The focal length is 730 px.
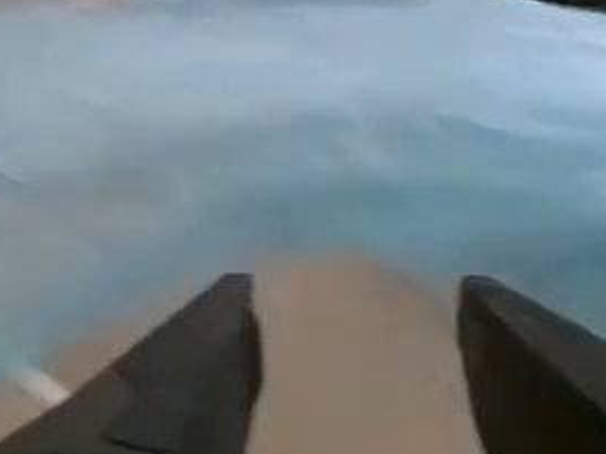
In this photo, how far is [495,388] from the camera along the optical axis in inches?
3.58

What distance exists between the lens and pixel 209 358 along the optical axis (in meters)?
0.08

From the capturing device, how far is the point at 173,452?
6.0 centimetres

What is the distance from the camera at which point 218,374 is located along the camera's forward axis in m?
0.08

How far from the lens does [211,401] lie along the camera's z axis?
7.4 cm

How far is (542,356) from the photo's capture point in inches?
3.08

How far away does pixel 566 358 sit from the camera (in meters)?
0.08

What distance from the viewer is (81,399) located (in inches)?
2.63

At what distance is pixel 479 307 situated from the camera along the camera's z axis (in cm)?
9.5
